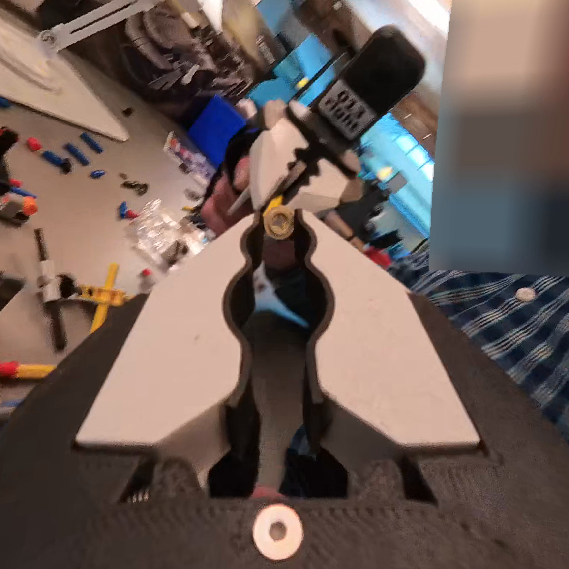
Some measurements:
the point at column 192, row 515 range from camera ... 5.3cm
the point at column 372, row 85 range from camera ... 27.5cm
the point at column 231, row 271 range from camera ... 10.2cm
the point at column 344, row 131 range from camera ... 30.9cm
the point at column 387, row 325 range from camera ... 8.6cm
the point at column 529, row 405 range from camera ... 7.1cm
